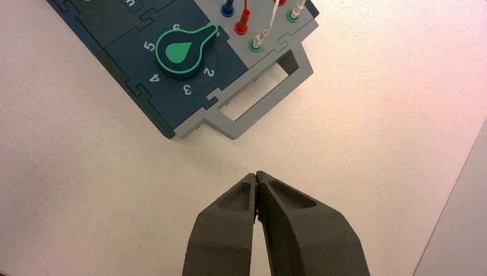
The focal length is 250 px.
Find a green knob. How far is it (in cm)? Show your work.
Pixel: (181, 44)
Opposite edges: (161, 34), (202, 56)
Apparent size = √((202 − 161)² + (56 − 34)²) = 47 px
Actual size ≈ 4.1 cm
Depth = focal length × actual size ÷ apparent size = 250 × 4.1 ÷ 47 = 21.8 cm
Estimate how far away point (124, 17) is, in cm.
23.2
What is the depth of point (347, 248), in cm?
7.0
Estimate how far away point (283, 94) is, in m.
0.26
